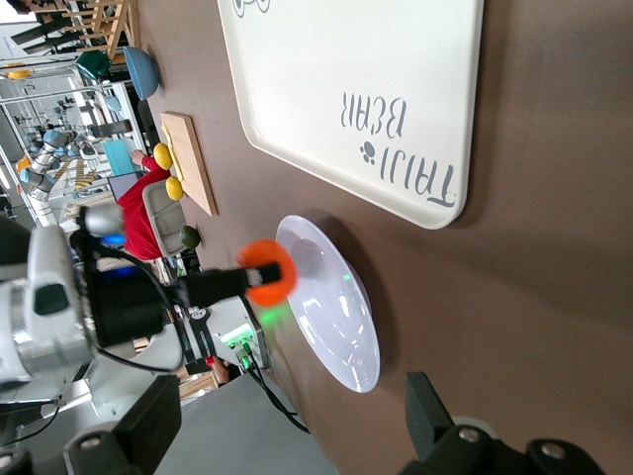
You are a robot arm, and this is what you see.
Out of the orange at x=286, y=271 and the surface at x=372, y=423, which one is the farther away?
surface at x=372, y=423
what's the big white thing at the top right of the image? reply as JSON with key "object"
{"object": "tray"}
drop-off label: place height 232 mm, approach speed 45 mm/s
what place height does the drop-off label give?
The place height is 232 mm.
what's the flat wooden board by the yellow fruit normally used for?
cutting food
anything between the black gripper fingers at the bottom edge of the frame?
no, nothing
